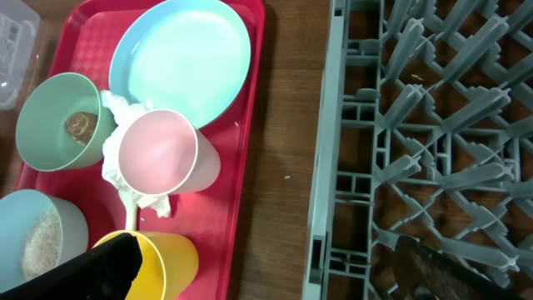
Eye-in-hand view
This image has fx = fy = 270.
Operator: Which side of the mint cup located at column 65, row 96 is the yellow cup located at column 169, row 267 on, right or left?
Robot: Right.
Operator: With only the camera's flash lighting them and equally reflective surfaces, which should I tell someone will look brighter, the yellow cup located at column 169, row 267 or the mint cup located at column 65, row 96?
Robot: The yellow cup.
Operator: Horizontally in the camera view, the space between the mint cup located at column 65, row 96 and the pink cup located at column 169, row 158 lies on which side of the mint cup located at column 65, row 96, right or left?
Robot: Right.
Operator: If paint floods the photo upward from the bottom, does the pink cup located at column 169, row 158 stay clear of it longer than the mint cup located at column 65, row 96?
Robot: No.
Operator: After a left-right mirror of this image, would the pink cup located at column 169, row 158 sit in the right or left half?
Robot: Right.
